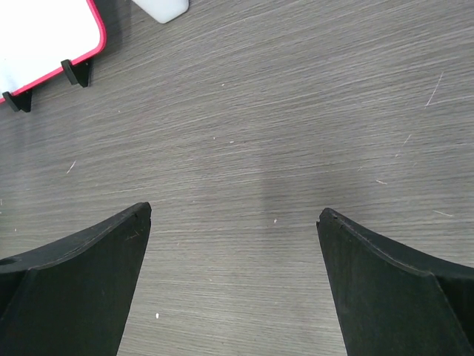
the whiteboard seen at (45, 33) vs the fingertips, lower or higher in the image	Higher
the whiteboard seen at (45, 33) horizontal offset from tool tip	Left by 9.7 in
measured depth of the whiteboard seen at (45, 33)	14.6 in
